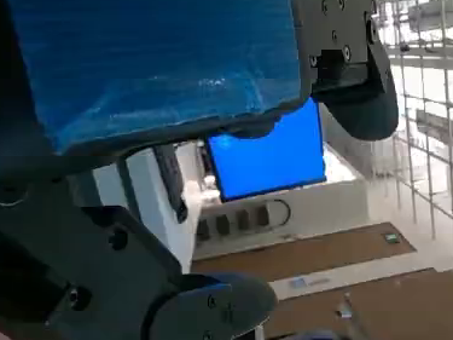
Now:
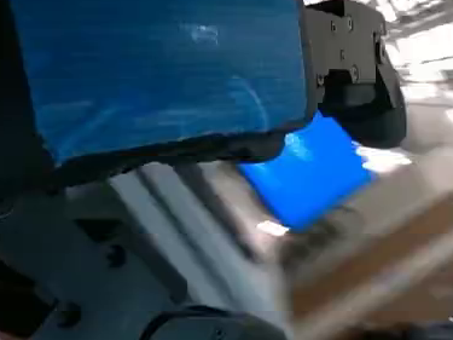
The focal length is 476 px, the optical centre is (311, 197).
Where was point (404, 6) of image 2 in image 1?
[408, 36]
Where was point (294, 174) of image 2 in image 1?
[250, 146]
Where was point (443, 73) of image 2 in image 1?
[419, 113]
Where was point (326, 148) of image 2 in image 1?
[291, 133]
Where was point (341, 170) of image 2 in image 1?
[297, 159]
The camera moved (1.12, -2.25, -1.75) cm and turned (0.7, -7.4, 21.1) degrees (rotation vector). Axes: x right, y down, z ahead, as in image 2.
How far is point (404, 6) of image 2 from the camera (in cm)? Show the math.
Same point in image 1: (408, 36)
Lens distortion: small
With the camera's turn undone = (408, 36) rotated by (-0.7, 7.4, -21.1) degrees = (406, 2)
Shift in y = 2 - 6 = -4 px, too small to triangulate
Estimated depth ≈ 446.6 cm
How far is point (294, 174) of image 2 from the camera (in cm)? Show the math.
Same point in image 1: (250, 146)
Lens distortion: small
With the camera's turn undone = (250, 146) rotated by (-0.7, 7.4, -21.1) degrees = (297, 166)
Shift in y = 166 - 174 = -8 px, too small to triangulate
Estimated depth ≈ 129.3 cm
